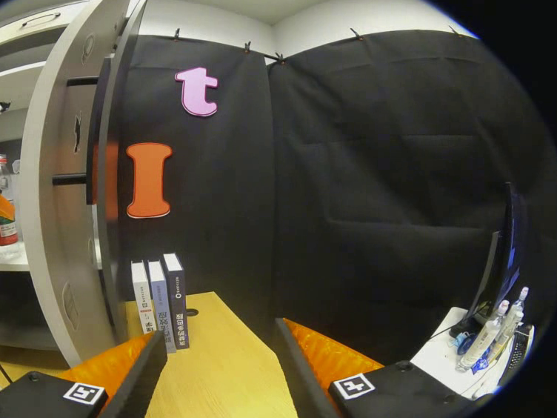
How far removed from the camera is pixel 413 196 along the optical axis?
0.774 meters

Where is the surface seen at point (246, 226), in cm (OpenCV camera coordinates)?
(-13.6, 8.4, 99.2)

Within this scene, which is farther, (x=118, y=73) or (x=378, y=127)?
(x=378, y=127)

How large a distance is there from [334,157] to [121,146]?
826mm

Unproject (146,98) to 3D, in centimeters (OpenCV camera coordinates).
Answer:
(-47.3, -51.5, 71.9)

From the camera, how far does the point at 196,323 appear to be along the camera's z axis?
2.091 ft

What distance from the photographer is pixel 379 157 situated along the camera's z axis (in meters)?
0.843

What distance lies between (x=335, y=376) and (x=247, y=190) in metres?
0.943

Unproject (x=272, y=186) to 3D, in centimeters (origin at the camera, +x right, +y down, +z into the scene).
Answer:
(-2.3, -11.6, 106.6)

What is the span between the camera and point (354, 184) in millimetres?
901

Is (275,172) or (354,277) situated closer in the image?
(354,277)

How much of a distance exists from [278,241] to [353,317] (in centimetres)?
51.7

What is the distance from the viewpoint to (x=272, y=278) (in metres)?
1.085

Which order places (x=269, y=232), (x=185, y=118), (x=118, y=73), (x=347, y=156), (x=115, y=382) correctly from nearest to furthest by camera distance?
(x=115, y=382), (x=118, y=73), (x=185, y=118), (x=347, y=156), (x=269, y=232)

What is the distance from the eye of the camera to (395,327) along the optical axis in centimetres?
75.6

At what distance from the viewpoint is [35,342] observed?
0.192 meters

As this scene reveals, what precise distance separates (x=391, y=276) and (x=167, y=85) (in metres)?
1.221

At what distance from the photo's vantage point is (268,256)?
1.065 m

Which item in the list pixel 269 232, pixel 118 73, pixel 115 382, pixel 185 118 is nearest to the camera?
pixel 115 382

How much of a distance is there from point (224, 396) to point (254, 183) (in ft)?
2.907

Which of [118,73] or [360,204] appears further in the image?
[360,204]

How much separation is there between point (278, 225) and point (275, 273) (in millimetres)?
259

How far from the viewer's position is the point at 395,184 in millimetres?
812
